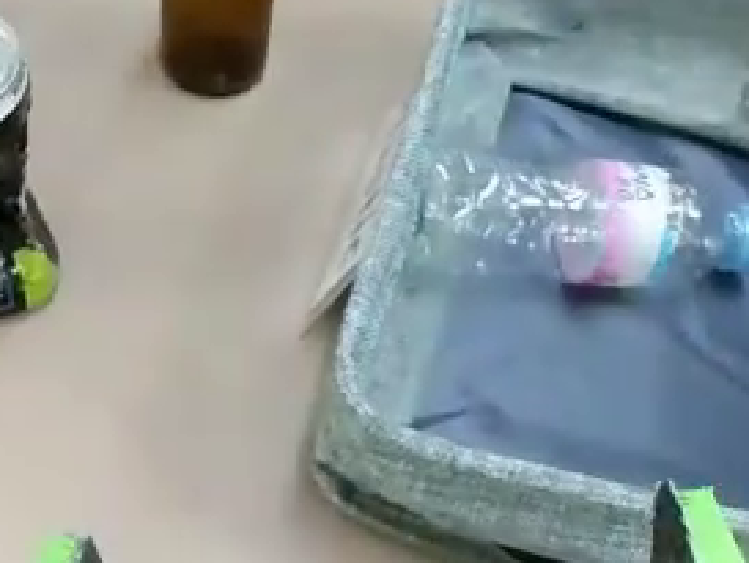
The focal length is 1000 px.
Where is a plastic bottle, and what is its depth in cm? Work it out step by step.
Pixel: (607, 221)
Edge pixels: (593, 287), (601, 161)
Apparent size = √((601 − 593)² + (287 − 161)²) = 126 px
Actual size ≈ 5.4 cm
Distance from the camera = focal length × actual size / apparent size = 1000 × 5.4 / 126 = 42.9 cm
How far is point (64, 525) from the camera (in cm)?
35.3
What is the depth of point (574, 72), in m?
0.499
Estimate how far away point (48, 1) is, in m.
0.505
